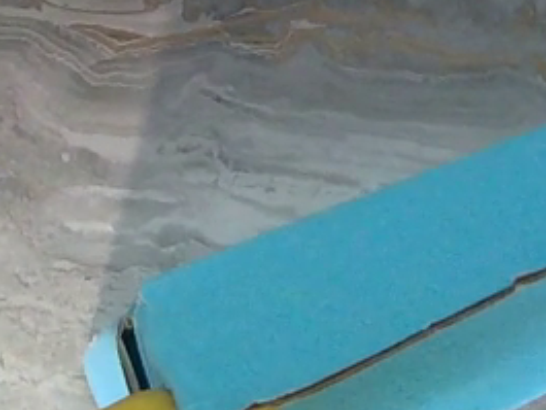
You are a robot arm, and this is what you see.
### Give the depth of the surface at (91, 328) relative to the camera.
22.3 centimeters.

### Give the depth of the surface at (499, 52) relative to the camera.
27.1 centimeters.

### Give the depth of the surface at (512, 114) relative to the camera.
26.9 centimeters.

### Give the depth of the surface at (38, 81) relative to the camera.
22.6 centimeters.

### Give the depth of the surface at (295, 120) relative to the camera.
24.7 centimeters.

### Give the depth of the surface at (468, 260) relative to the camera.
11.0 centimeters.

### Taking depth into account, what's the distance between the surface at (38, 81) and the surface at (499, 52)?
14.8 centimeters.

